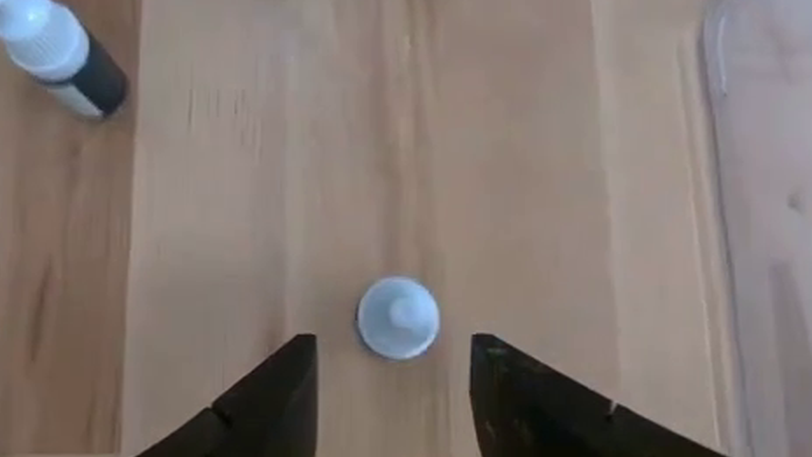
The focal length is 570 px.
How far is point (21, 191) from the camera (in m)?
0.16
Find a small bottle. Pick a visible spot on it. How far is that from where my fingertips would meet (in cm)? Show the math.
Where the fingertips would meet: pixel (399, 355), depth ≈ 10.9 cm
Small bottle: pixel (53, 48), depth ≈ 13.1 cm
Forward = object depth − fingertip depth = 13.1 − 10.9 = 2.2 cm
Right of the fingertips ≈ -7.8 cm
Down from the fingertips ≈ -6.8 cm
Total distance = √(forward² + right² + down²) = √(2.2² + (-7.8)² + (-6.8)²) = 10.6 cm
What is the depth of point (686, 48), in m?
0.17
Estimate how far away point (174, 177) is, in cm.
16.2
